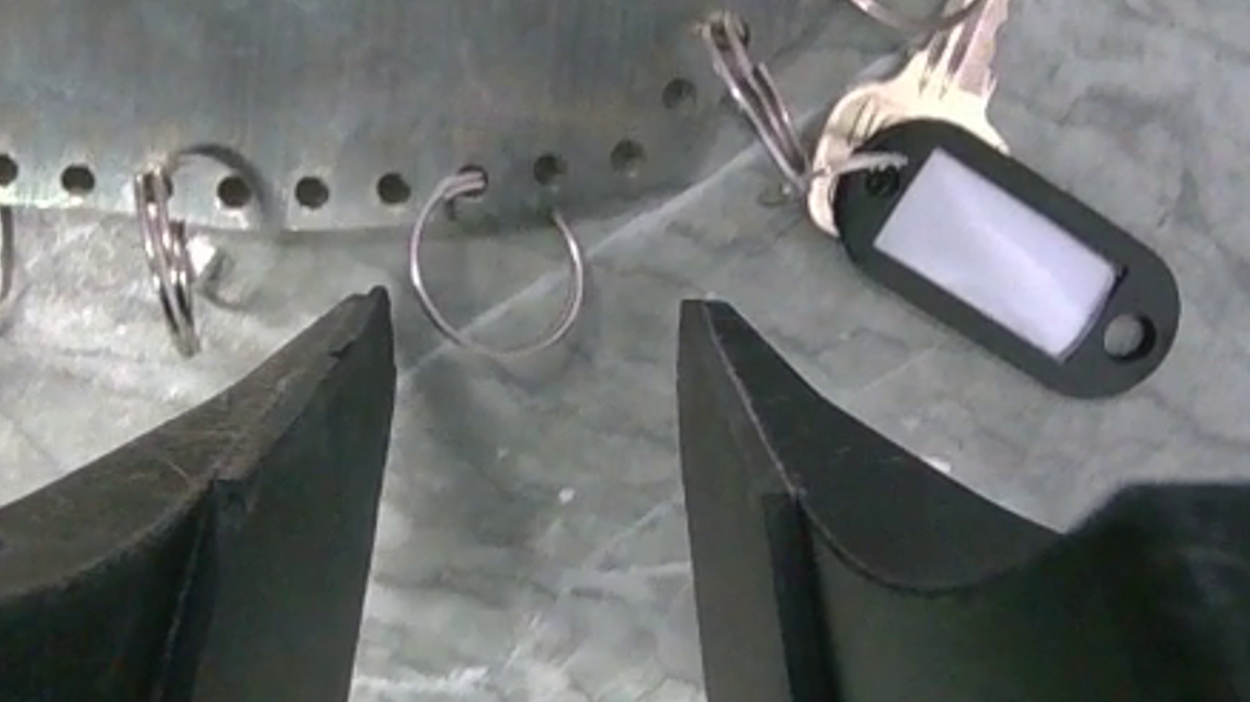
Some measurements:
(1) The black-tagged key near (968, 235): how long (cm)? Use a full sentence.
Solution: The physical length of the black-tagged key near (968, 235) comes to roughly 4.6 cm.
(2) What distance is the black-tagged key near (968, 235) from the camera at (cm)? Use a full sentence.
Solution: Relative to the camera, the black-tagged key near (968, 235) sits at a depth of 15.5 cm.
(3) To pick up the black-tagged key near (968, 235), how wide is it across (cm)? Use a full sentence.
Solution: The black-tagged key near (968, 235) has a width of 2.1 cm.
